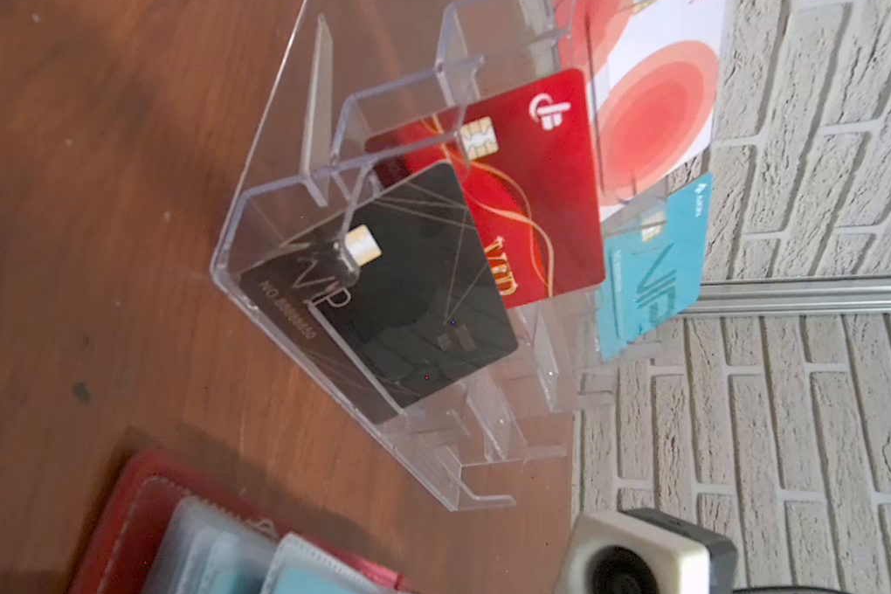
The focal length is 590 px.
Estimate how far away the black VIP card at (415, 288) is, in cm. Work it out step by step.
True size ~ 5.4 cm
Opposite edges: (302, 349), (483, 253)
Apparent size = sqrt((483 - 302)**2 + (349 - 253)**2) = 205 px
Depth = focal length * true size / apparent size = 590 * 5.4 / 205 = 15.5 cm
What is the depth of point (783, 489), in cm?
71.0
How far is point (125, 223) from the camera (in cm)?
10.9
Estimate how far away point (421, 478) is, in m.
0.246
